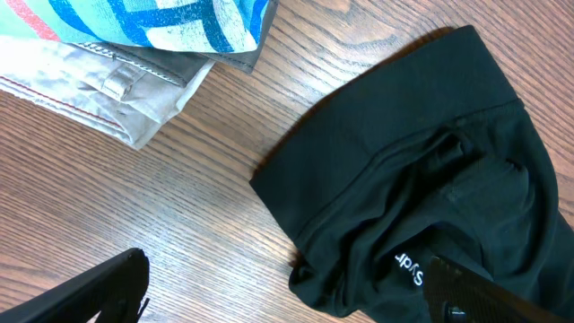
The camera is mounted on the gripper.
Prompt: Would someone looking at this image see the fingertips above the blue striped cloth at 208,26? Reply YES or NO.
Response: NO.

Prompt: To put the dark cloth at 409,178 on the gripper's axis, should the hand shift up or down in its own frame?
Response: In the gripper frame, the vertical direction toward the dark cloth at 409,178 is down.

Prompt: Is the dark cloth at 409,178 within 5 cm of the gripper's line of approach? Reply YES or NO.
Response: NO

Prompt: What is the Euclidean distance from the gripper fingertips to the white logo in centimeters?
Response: It measures 14.2 cm.

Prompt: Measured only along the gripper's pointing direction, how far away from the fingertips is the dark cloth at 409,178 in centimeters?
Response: 11.6 cm in the pointing direction.

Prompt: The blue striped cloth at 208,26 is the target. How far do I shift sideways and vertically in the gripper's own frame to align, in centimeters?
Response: The gripper should go 3.1 cm to the left and 7.0 cm up.

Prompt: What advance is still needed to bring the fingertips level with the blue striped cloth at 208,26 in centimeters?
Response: Estimated 5.6 cm.

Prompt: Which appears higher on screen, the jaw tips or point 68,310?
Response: The jaw tips are higher in the image.

